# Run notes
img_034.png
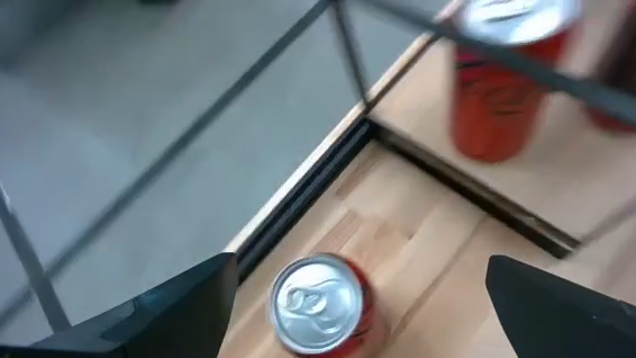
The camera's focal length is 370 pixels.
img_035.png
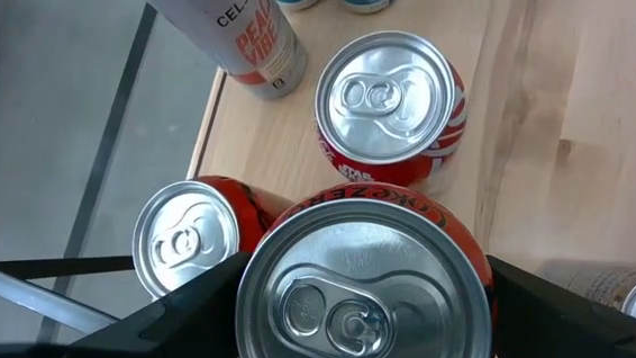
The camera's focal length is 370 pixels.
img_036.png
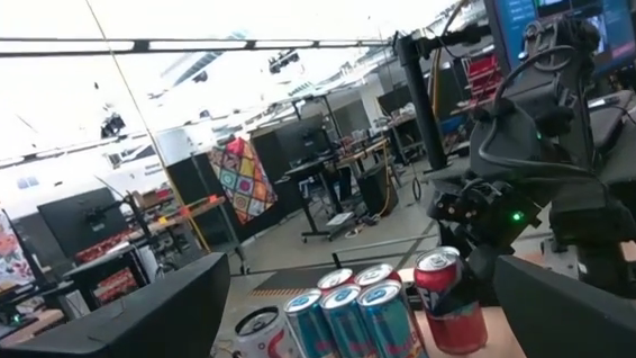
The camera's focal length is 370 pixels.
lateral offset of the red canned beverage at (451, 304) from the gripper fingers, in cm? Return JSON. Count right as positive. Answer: {"right_cm": 12.4}
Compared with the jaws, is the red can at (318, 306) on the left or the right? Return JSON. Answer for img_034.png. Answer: {"value": "left"}
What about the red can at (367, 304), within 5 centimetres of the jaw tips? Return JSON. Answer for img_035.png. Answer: {"value": true}
